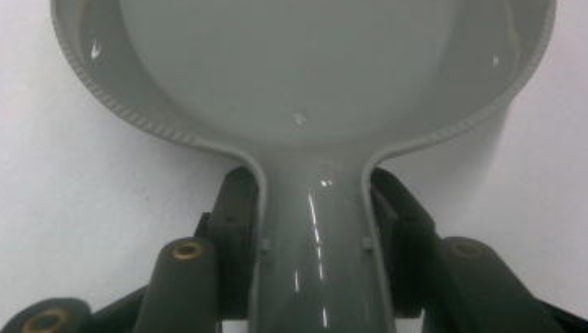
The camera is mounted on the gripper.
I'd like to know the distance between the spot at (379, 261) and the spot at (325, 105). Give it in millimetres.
~82 millimetres
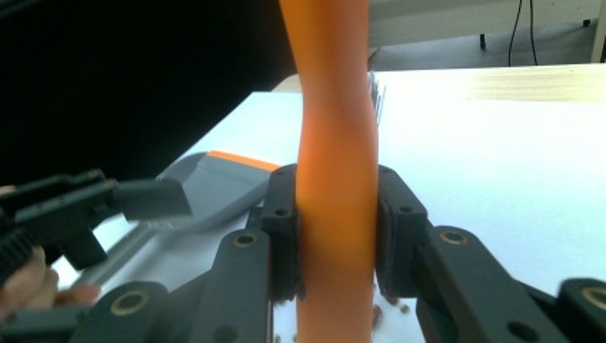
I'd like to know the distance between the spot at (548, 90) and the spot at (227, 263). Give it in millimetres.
~403 millimetres
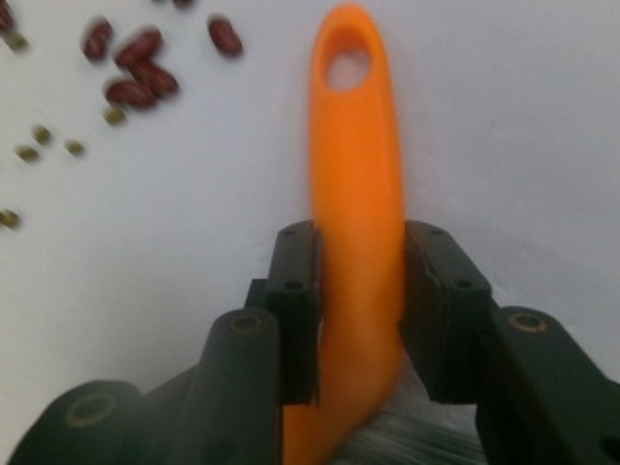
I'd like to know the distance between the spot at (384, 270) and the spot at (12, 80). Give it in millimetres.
~138 millimetres
